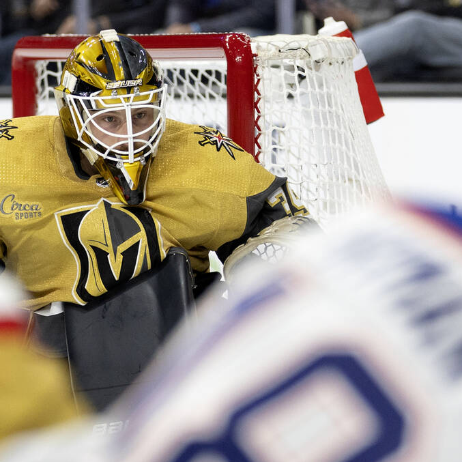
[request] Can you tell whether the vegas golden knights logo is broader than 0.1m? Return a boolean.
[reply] true
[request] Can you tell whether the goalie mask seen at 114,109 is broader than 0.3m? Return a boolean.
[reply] false
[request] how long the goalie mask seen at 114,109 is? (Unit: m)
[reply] around 0.33m
